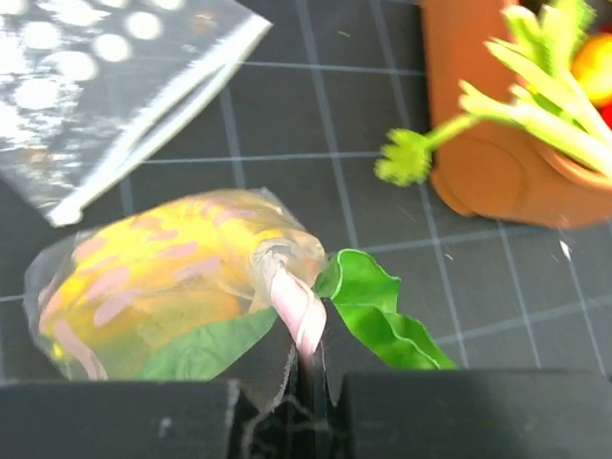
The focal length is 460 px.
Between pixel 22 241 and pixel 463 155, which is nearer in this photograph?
pixel 22 241

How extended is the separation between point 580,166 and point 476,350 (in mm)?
222

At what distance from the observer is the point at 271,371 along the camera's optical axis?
0.281ft

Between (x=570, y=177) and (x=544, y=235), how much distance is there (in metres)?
0.221

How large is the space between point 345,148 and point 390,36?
17.9 cm

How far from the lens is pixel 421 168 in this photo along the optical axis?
1.138 feet

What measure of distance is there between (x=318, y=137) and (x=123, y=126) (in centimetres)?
19.3

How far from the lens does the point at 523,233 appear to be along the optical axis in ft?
1.869

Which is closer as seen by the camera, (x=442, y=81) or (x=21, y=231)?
(x=21, y=231)

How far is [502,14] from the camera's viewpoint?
1.372 ft

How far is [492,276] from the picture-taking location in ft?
1.745

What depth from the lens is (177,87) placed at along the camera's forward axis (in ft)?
1.276

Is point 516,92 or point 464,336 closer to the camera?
point 516,92

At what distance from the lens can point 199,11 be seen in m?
0.453

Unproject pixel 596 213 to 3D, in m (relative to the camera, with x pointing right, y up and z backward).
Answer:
(0.317, 0.018, -0.491)

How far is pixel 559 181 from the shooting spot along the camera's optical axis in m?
0.402

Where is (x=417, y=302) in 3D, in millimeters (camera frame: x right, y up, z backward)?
(119, -78, -485)
